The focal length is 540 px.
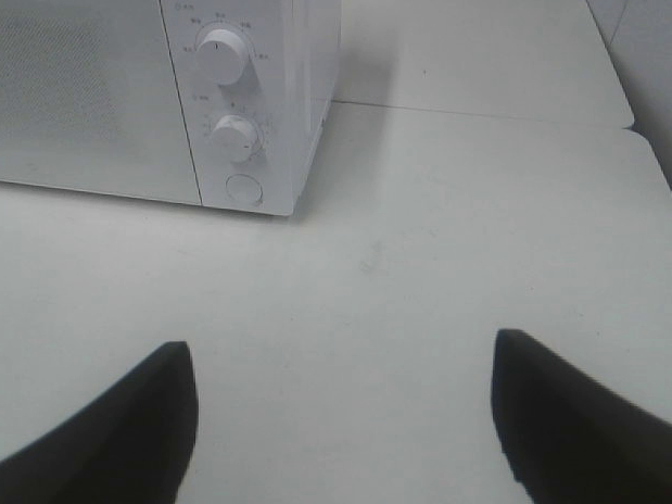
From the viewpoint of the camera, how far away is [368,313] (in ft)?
1.522

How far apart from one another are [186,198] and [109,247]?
0.083m

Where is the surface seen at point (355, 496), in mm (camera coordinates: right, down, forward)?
(13, 159, 363)

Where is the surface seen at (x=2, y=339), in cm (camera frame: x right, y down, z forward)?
(-26.4, 6.9, 43.6)

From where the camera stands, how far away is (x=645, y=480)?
7.4cm

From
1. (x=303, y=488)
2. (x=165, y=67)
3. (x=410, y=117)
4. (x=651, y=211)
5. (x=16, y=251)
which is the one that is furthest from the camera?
(x=410, y=117)

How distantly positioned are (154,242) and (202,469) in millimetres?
219

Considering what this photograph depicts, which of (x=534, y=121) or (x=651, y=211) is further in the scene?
(x=534, y=121)

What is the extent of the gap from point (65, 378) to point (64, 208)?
193 mm

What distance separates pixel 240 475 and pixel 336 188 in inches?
11.96

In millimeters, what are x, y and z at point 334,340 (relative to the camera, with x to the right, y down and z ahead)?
(-1, 72, 443)

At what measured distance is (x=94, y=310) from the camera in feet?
1.485

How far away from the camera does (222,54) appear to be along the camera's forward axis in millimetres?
394

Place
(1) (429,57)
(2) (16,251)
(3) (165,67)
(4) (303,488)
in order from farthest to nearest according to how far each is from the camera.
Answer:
(1) (429,57) > (2) (16,251) > (3) (165,67) > (4) (303,488)

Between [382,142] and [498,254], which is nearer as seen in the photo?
[498,254]

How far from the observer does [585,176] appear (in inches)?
24.13

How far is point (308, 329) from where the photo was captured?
1.473ft

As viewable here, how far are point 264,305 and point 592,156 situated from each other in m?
0.431

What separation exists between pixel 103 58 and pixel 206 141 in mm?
102

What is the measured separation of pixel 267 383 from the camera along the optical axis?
0.414 metres

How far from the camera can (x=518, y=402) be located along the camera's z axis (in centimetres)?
10.8

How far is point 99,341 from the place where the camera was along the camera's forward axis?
432 mm

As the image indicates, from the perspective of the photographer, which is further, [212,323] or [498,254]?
[498,254]
